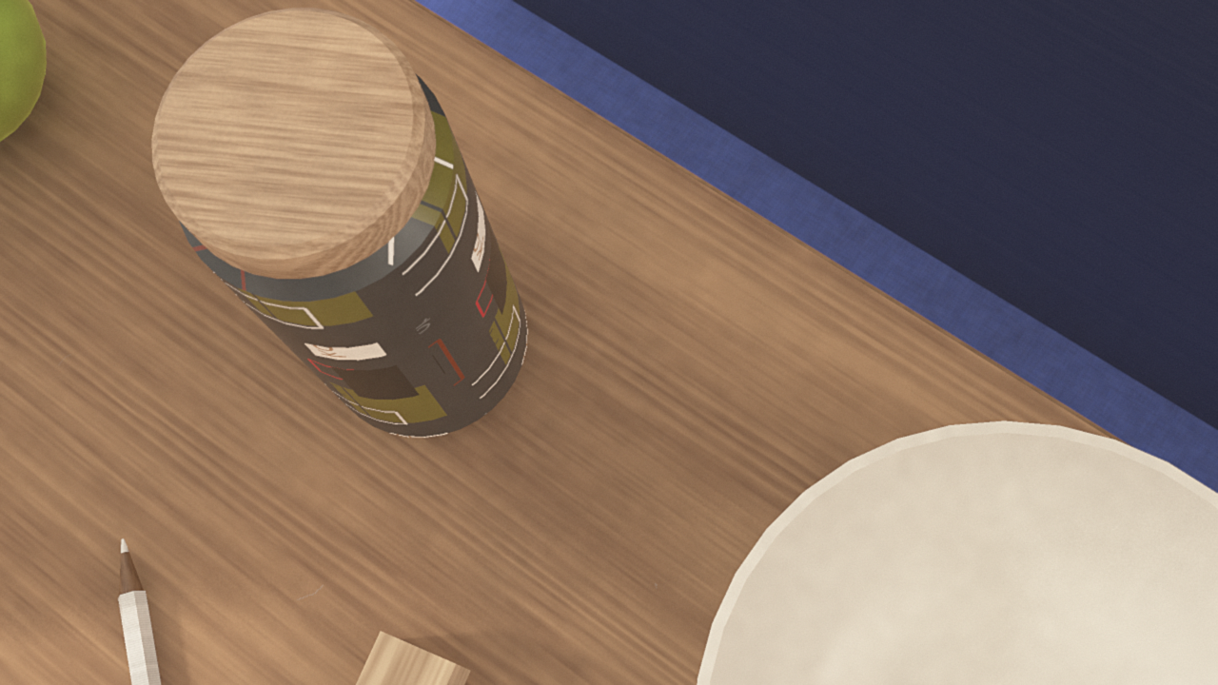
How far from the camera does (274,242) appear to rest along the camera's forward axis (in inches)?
10.50

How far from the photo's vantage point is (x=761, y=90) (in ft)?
3.292

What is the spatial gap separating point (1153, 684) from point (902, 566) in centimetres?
7.1

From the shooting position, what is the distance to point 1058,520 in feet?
1.181

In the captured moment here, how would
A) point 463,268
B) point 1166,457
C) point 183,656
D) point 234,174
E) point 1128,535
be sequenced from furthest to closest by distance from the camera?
point 1166,457
point 183,656
point 1128,535
point 463,268
point 234,174

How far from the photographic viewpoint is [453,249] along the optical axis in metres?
0.304

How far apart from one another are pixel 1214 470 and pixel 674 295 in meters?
0.727

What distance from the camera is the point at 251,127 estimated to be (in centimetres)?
27.5

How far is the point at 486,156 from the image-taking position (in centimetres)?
42.9

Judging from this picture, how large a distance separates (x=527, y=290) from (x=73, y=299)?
143mm

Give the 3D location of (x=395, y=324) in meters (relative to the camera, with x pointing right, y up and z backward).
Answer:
(-0.048, 0.004, -0.309)

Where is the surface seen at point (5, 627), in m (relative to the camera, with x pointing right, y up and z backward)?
(-0.175, -0.083, -0.395)

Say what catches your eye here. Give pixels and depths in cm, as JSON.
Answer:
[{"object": "jar", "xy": [343, 216], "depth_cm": 26.7}]

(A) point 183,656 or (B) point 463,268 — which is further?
(A) point 183,656

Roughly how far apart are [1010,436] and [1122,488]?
0.108ft

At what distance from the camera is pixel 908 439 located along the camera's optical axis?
1.121ft

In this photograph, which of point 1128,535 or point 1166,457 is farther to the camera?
point 1166,457

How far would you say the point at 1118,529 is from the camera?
0.354 m
